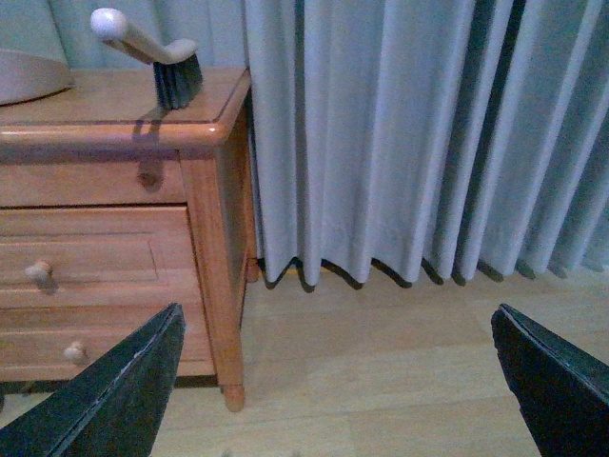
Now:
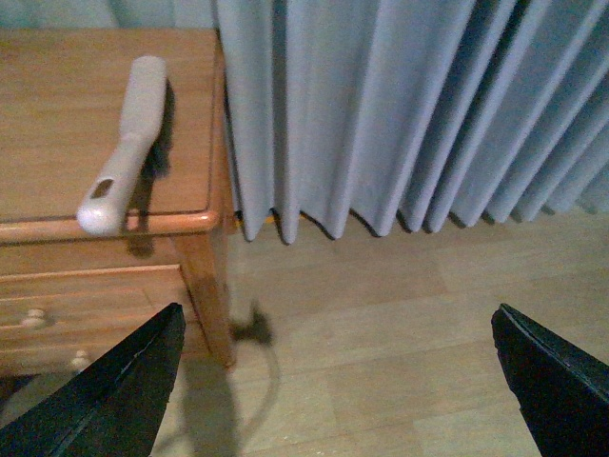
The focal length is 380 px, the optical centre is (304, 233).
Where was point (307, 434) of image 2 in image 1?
out of view
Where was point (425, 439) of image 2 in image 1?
out of view
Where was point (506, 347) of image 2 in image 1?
on the gripper
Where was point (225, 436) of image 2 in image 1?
out of view
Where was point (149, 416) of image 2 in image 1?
on the gripper
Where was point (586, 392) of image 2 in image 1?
on the gripper
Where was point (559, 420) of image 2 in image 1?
on the gripper
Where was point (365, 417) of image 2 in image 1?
out of view
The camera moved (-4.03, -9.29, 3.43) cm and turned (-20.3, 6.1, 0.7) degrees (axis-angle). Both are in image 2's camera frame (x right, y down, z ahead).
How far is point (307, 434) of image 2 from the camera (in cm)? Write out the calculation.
In image 1: out of view, so can't triangulate
Depth: about 71.9 cm
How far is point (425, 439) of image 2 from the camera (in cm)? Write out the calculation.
In image 1: out of view, so can't triangulate
Depth: about 71.9 cm
